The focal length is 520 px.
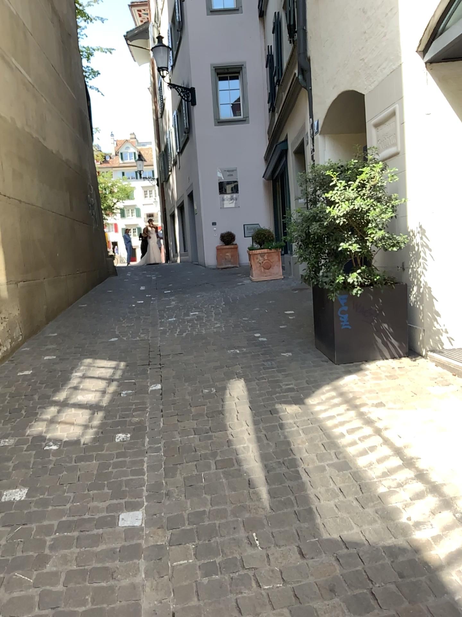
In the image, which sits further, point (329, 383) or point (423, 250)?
point (423, 250)

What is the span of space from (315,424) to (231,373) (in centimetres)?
121

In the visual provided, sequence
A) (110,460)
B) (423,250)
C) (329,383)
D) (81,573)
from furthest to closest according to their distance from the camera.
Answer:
1. (423,250)
2. (329,383)
3. (110,460)
4. (81,573)

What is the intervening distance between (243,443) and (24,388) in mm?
2010

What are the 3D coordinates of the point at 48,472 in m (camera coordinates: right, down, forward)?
(-0.97, 0.88, 2.74)

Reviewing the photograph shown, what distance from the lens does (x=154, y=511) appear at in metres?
2.39

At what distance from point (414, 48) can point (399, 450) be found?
3.07 metres

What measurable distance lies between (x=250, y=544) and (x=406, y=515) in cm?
67

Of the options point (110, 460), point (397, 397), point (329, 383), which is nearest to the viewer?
point (110, 460)

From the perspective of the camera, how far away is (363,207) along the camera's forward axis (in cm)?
375

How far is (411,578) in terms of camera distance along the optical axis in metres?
1.85

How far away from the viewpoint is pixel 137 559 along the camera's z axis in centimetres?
208

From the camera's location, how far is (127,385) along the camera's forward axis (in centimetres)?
404

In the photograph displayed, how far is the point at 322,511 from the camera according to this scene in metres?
2.27

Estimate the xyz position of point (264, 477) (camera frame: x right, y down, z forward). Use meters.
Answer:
(0.16, 0.85, 2.58)

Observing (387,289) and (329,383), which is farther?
(387,289)

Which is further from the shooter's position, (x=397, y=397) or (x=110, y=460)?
(x=397, y=397)

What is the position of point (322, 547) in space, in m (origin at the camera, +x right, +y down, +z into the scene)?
(0.36, 0.96, 2.06)

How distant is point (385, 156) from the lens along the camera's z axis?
14.9ft

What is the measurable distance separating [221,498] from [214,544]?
0.31m

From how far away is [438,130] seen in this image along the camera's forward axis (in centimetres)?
394

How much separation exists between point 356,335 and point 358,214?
37.2 inches

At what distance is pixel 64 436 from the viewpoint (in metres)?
3.16
